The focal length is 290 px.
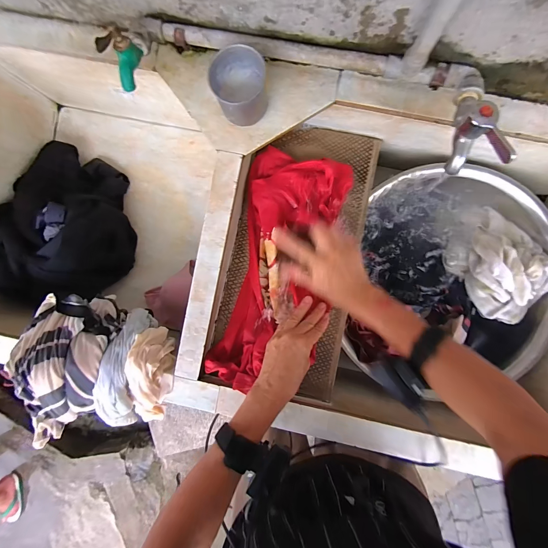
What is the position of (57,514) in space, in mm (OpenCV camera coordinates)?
(-1062, 1177, 1401)

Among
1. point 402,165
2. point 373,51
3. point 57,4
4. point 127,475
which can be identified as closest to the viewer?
point 373,51

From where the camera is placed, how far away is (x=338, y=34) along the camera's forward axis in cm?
35.1

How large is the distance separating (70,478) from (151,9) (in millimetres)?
1832

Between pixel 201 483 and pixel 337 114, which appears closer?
pixel 201 483

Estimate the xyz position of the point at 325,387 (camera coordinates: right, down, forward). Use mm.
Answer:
(84, 185, 465)

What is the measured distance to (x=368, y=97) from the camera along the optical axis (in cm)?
40.7

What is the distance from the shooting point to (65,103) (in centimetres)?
66.6

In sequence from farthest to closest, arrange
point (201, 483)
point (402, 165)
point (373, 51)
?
point (402, 165) > point (373, 51) > point (201, 483)

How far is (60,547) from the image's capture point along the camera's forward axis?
1402 millimetres

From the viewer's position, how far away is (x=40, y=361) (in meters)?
0.395

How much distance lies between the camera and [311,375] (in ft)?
1.529

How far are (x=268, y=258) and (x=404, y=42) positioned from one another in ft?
1.082

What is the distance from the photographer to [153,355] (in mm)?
425

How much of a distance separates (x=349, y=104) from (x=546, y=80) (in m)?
0.235

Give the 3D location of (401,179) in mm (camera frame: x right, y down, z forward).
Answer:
(222, -165, 499)

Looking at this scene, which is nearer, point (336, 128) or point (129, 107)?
point (336, 128)

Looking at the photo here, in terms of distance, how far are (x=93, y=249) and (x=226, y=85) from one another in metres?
0.397

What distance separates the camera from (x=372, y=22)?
0.326 metres

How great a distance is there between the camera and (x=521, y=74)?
352 mm

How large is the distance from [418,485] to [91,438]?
1.688m

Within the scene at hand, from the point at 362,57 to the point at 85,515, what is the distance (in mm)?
2070
